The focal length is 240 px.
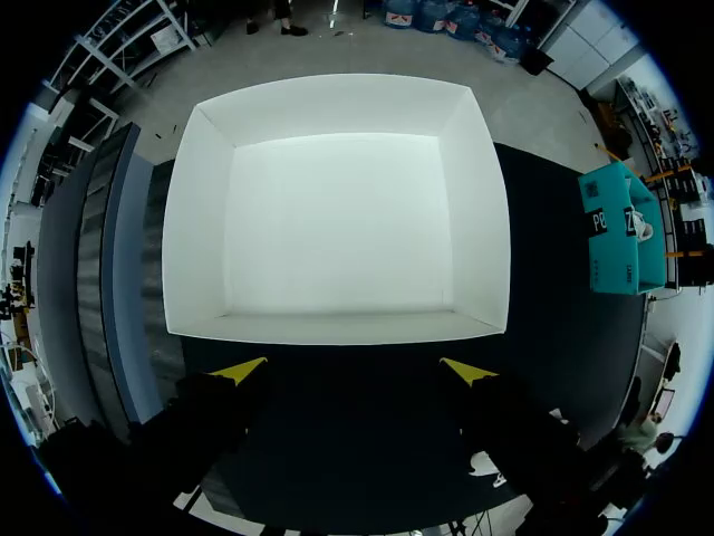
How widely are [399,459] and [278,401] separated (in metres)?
0.260

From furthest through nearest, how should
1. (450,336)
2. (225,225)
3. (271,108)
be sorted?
(225,225) > (271,108) > (450,336)

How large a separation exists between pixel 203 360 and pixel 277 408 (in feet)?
0.528

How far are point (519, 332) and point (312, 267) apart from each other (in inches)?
15.20

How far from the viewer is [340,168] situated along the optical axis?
346 mm

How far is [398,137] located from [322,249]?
0.229 m

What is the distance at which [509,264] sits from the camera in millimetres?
207

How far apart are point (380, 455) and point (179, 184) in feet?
1.784

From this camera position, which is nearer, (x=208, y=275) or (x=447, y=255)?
(x=208, y=275)

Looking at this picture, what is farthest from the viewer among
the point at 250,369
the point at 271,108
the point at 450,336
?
the point at 271,108

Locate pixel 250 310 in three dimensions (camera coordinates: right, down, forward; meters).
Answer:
(-0.165, 0.058, 0.346)

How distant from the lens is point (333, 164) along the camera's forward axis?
1.136 ft

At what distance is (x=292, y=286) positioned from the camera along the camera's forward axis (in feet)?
1.137

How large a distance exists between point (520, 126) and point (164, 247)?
0.673 m

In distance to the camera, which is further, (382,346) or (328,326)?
(382,346)

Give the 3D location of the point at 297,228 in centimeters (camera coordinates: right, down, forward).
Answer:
(-8.7, -7.0, 34.6)

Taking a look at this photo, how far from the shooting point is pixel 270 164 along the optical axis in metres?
0.346

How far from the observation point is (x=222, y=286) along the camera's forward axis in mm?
340

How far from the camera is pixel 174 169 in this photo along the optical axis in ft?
0.678

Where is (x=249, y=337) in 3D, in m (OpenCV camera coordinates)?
(-0.106, 0.064, 0.215)

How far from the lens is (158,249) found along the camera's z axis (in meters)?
0.350

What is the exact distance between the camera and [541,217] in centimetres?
35.1

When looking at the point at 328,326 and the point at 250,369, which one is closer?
the point at 250,369
